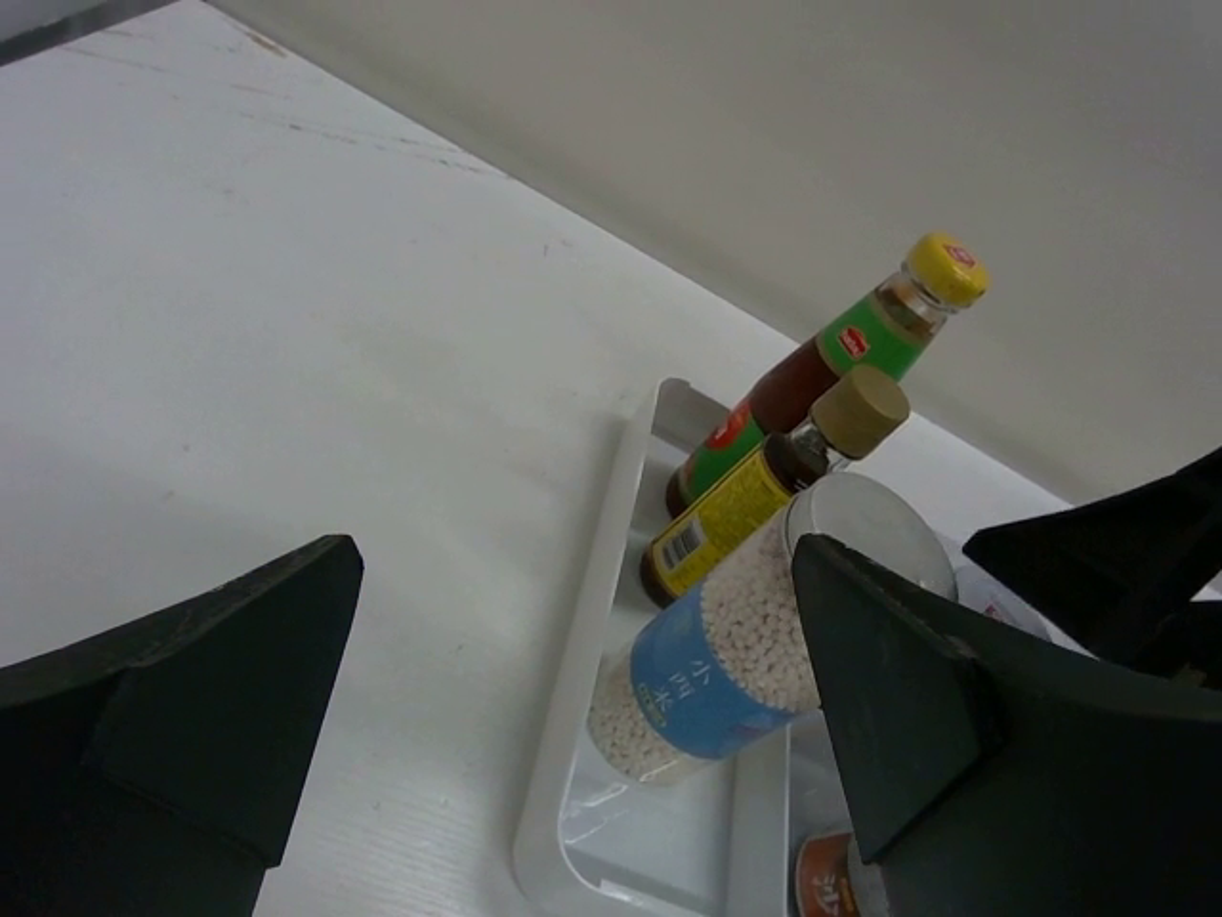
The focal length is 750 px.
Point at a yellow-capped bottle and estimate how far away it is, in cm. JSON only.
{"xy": [892, 323], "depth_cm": 30.6}
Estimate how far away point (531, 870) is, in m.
0.25
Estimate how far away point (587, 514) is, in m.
0.39
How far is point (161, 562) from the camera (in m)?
0.28
